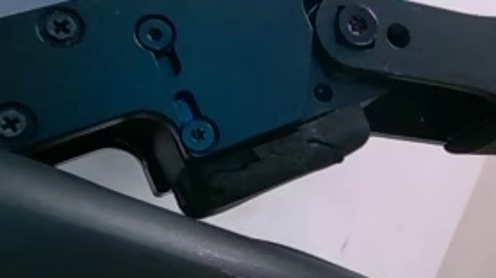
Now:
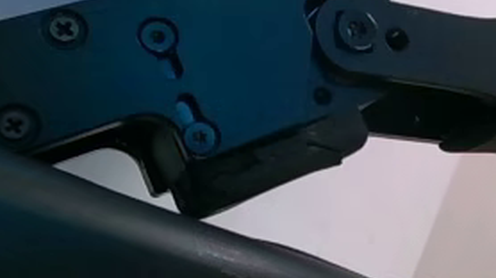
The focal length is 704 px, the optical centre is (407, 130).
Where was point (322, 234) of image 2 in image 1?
[349, 230]
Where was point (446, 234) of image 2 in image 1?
[476, 228]
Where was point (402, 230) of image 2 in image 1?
[431, 225]
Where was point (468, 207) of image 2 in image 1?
out of view
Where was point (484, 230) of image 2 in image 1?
out of view
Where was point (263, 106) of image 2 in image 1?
on the gripper
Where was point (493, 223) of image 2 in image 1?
out of view
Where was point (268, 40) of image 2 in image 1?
on the gripper
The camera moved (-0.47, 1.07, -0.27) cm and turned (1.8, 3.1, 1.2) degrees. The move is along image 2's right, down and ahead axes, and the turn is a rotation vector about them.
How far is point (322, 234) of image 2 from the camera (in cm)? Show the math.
Match in image 1: (349, 230)
Lens distortion: small
Without the rotation = (349, 230) rotated by (-1.8, -3.1, -1.2) degrees = (312, 255)
Disparity in y = 255 − 234 = 21 px
Pixels from centre = 255 − 130 = 125 px
Depth = (focal length × move down − pixels from centre × move ahead) / disparity = (704 × 1.07 − 125 × (-0.27)) / 21 = (753.28 − (-33.75)) / 21 = 787.03 / 21 = 37.5 cm
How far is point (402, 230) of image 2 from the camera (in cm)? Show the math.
Match in image 1: (431, 225)
Lens distortion: small
Without the rotation = (431, 225) rotated by (-1.8, -3.1, -1.2) degrees = (395, 247)
Disparity in y = 247 − 230 = 17 px
Pixels from centre = 247 − 130 = 117 px
Depth = (focal length × move down − pixels from centre × move ahead) / disparity = (704 × 1.07 − 117 × (-0.27)) / 17 = (753.28 − (-31.59)) / 17 = 784.87 / 17 = 46.2 cm
